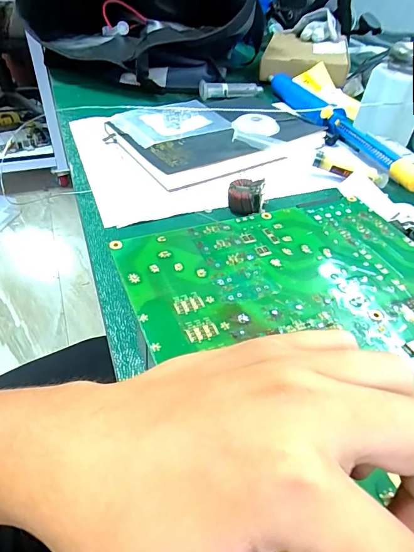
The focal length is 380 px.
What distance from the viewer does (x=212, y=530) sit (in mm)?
91

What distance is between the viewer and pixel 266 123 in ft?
1.416

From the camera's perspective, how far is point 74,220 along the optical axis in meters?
1.564

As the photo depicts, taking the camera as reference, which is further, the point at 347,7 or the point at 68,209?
the point at 68,209

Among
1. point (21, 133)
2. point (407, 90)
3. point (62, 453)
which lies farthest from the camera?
point (21, 133)

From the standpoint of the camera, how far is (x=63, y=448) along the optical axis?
0.118 m

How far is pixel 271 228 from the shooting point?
0.845 ft

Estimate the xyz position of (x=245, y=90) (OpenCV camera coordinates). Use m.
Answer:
(0.055, -0.263, 0.533)

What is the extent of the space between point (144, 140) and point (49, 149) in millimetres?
1418

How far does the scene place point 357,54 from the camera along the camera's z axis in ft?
2.481

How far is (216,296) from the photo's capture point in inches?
8.12

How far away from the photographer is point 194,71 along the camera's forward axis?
1.754 ft

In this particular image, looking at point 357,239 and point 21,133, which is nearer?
point 357,239

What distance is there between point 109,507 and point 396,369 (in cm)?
9.6

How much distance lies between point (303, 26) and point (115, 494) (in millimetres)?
798

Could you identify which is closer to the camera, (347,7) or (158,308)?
(158,308)

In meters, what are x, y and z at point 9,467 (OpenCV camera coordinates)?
(-0.063, 0.061, 0.120)

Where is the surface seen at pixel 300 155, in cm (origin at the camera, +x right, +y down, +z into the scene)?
(10.5, -13.5, 42.3)

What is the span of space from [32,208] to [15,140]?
28.0 centimetres

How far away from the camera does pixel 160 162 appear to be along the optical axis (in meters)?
0.361

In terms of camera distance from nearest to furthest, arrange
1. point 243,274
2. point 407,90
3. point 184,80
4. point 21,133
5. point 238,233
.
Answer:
1. point 243,274
2. point 238,233
3. point 407,90
4. point 184,80
5. point 21,133

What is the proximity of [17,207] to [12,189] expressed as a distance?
145 millimetres

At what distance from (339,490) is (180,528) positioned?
0.040 meters
